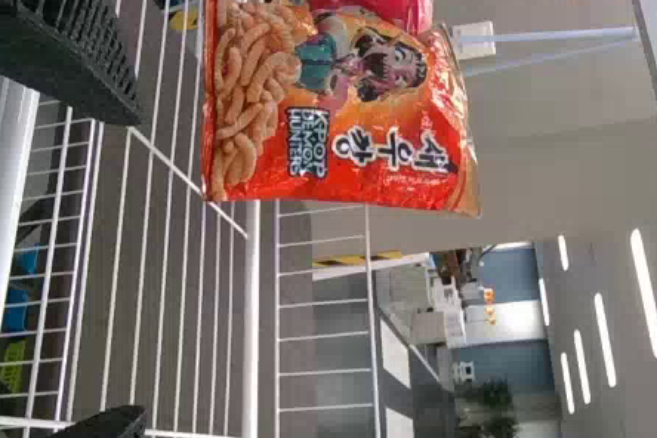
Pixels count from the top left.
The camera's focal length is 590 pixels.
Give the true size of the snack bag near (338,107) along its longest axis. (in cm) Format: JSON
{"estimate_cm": 20.4}
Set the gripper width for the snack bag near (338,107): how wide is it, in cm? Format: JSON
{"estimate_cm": 14.4}
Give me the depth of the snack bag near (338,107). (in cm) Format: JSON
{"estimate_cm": 43.9}
